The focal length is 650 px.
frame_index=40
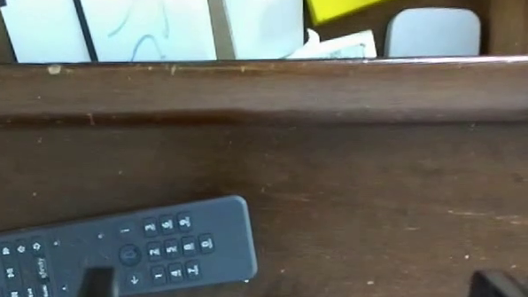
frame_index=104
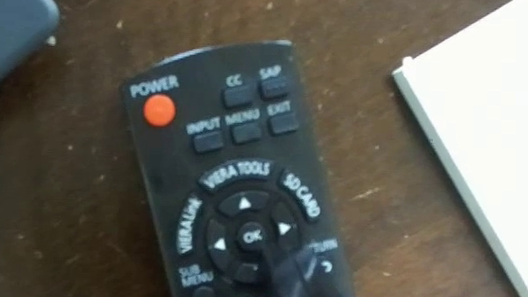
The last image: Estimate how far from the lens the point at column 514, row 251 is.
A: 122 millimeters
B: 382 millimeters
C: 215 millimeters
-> C
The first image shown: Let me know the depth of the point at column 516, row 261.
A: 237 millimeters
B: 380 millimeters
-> B
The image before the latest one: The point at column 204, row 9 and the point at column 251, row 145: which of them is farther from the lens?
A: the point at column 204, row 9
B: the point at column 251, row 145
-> A
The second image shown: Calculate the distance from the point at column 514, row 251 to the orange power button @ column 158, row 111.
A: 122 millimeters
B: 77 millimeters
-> A
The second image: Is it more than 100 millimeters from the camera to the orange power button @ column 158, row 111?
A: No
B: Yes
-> B
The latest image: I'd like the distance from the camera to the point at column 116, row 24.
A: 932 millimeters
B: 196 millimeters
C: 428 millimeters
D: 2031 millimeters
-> B
